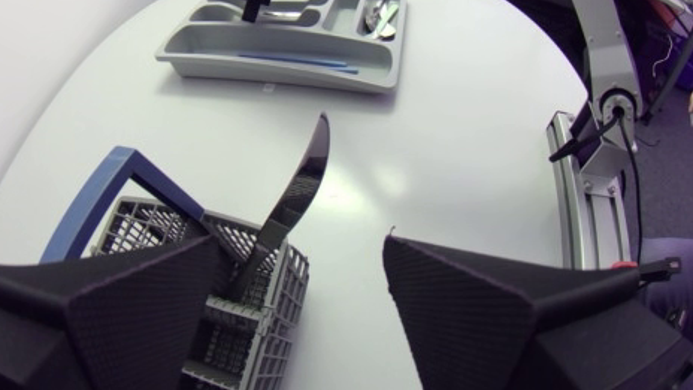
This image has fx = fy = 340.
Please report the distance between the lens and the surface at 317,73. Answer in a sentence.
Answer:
It's roughly 40 centimeters from the lens.
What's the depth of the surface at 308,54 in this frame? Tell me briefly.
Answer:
47 centimeters from the camera.
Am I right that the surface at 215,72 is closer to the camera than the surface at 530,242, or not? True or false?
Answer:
false
